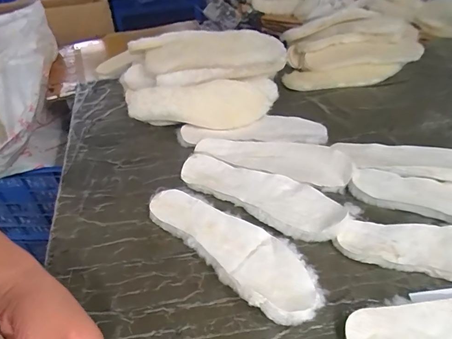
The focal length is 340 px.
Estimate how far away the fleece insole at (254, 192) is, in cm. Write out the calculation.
Opposite edges: (189, 156), (337, 230)
Real size ~ 26.4 cm
Apparent size = sqrt((337 - 189)**2 + (230 - 156)**2) = 165 px
Depth = focal length * real size / apparent size = 340 * 26.4 / 165 = 54.4 cm
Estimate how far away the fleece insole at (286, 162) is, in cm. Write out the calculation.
Opposite edges: (199, 141), (348, 183)
Real size ~ 27.2 cm
Apparent size = sqrt((348 - 199)**2 + (183 - 141)**2) = 155 px
Depth = focal length * real size / apparent size = 340 * 27.2 / 155 = 59.7 cm
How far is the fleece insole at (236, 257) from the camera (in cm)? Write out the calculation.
Opposite edges: (159, 191), (314, 317)
Real size ~ 27.7 cm
Apparent size = sqrt((314 - 159)**2 + (317 - 191)**2) = 200 px
Depth = focal length * real size / apparent size = 340 * 27.7 / 200 = 47.1 cm
